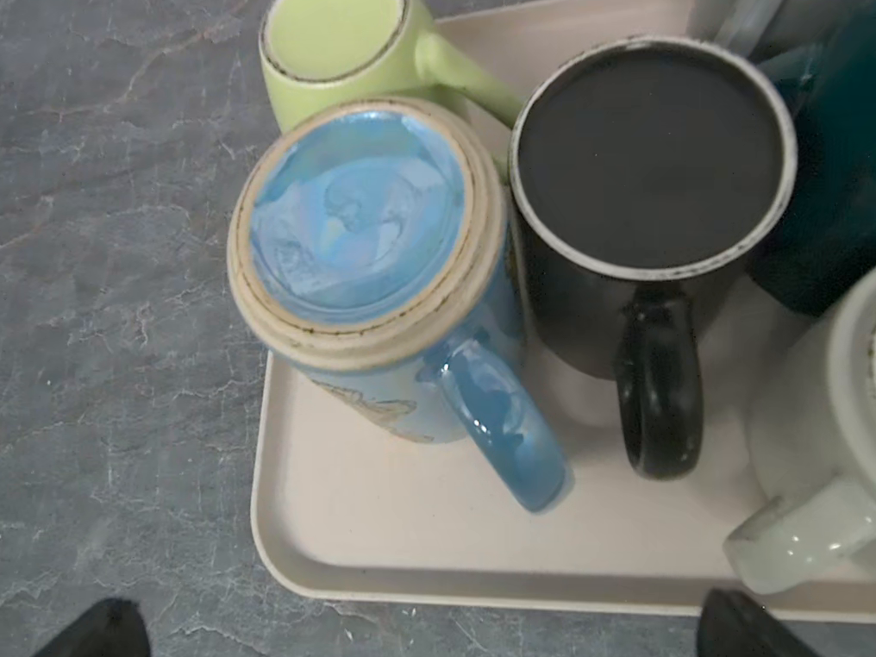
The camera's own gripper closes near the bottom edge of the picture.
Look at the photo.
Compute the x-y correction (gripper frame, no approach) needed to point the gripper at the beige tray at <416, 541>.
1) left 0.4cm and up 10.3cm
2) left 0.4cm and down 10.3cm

2

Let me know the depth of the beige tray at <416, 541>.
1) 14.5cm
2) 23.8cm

2

